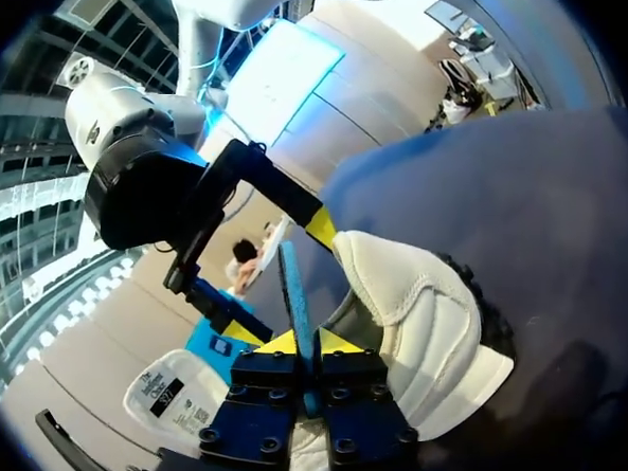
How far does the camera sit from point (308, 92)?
60.94 inches

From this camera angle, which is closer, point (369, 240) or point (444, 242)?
point (369, 240)

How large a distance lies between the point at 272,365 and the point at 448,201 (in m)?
0.245

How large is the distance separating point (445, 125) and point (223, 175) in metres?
2.490

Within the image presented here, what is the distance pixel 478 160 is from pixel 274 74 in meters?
1.818

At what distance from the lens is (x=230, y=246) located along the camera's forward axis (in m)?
2.386

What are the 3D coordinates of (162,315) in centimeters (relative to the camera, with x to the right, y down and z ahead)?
(-162.6, 85.2, 189.0)

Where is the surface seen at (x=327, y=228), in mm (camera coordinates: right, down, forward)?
(9, -5, 141)

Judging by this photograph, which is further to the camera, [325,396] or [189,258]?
[189,258]

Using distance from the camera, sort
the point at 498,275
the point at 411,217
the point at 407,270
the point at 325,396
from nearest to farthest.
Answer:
the point at 325,396 < the point at 407,270 < the point at 498,275 < the point at 411,217

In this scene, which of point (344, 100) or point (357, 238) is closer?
point (357, 238)

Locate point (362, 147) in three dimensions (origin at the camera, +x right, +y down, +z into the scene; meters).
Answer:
(0.480, -0.866, 2.050)

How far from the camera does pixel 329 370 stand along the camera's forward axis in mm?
70

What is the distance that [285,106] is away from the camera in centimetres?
161.6

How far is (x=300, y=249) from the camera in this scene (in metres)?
0.663

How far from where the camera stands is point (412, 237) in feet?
0.821

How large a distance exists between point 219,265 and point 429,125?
2879mm

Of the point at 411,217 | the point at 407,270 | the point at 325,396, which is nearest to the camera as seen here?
the point at 325,396

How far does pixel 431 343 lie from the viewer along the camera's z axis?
0.261 feet

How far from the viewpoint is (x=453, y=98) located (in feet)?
5.323

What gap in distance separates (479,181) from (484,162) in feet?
0.104

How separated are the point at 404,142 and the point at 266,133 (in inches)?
62.32

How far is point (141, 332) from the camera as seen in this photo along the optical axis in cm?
153.0
